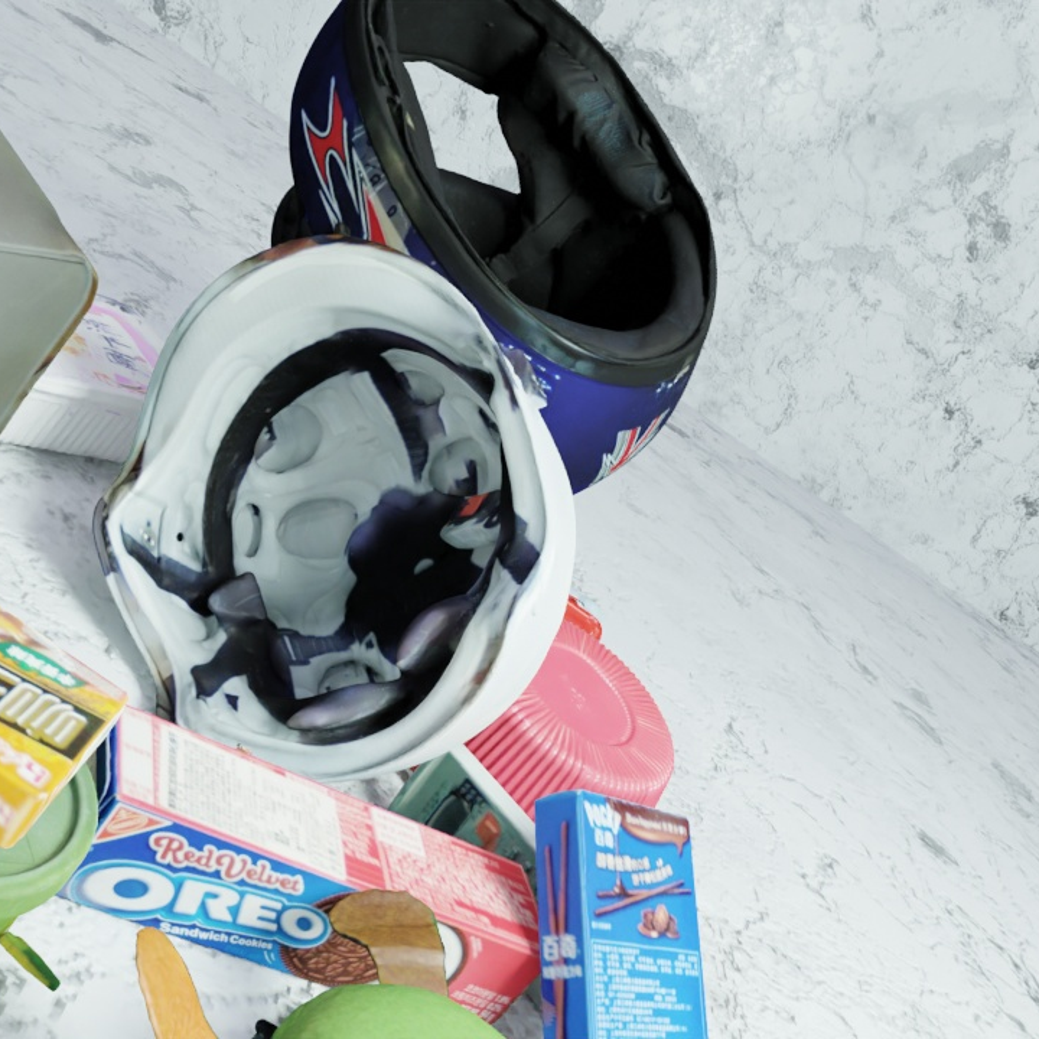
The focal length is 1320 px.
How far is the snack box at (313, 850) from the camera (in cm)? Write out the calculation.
Edges: (99, 804), (538, 954)
True size: about 18.6 cm
Size in the image = sqrt((538 - 99)^2 + (954 - 804)^2) = 464 px
Distance from the camera = focal length * true size / size in the image = 1320 * 18.6 / 464 = 52.9 cm
